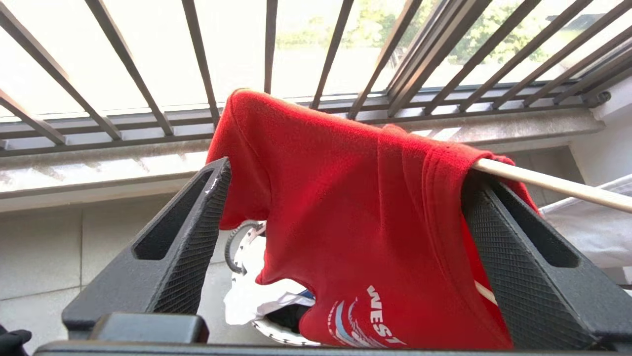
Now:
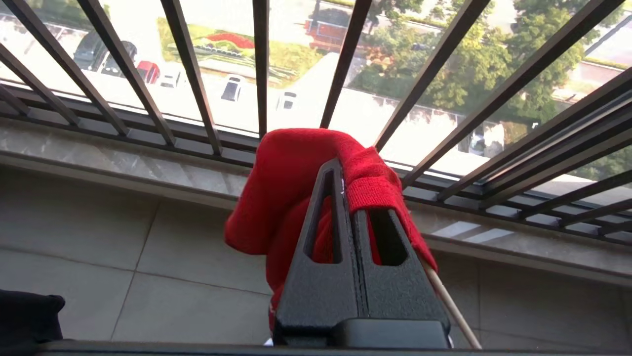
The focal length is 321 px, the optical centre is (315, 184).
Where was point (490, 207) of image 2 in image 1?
[397, 112]
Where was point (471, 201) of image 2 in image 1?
[380, 112]
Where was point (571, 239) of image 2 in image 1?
[474, 120]
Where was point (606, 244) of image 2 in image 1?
[503, 116]
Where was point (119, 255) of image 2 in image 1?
[57, 276]
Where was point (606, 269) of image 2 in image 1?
[507, 137]
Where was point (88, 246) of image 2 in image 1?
[17, 279]
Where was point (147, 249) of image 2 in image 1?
[86, 260]
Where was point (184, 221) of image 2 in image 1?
[116, 221]
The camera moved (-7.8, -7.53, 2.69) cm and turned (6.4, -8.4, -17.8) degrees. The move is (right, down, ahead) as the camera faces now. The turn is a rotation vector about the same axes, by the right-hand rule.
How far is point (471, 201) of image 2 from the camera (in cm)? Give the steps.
Match in image 1: (380, 112)
Lens distortion: small
Corrected for the turn = (380, 112) rotated by (-6.4, 8.4, 17.8) degrees = (443, 177)
Shift in x = 443 - 471 = -28 px
Pixels from centre = 443 - 315 = 128 px
Depth = (focal length · move right - pixels from centre · move ahead) / shift = (321 · (-7.8) - 128 · 2.69) / (-28) = (-2503.8 - 344.32) / (-28) = -2848.12 / (-28) = 101.7 cm
